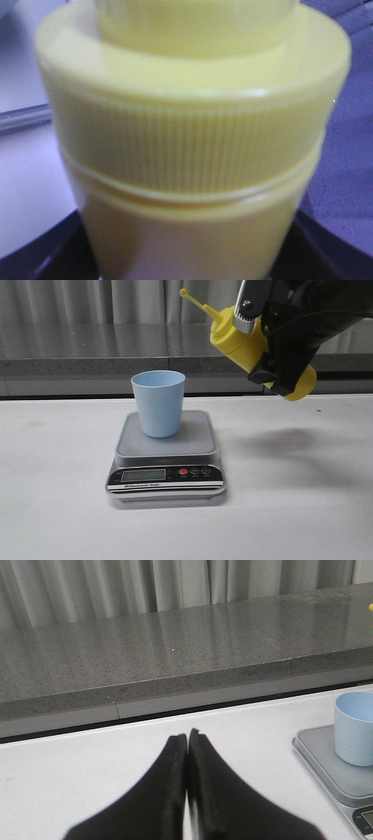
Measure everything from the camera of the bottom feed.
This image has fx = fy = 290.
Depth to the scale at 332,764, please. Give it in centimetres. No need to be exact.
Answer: Looks like 41 cm.
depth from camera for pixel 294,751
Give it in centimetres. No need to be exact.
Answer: Roughly 49 cm.
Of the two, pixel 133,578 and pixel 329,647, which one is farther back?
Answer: The farther one is pixel 133,578.
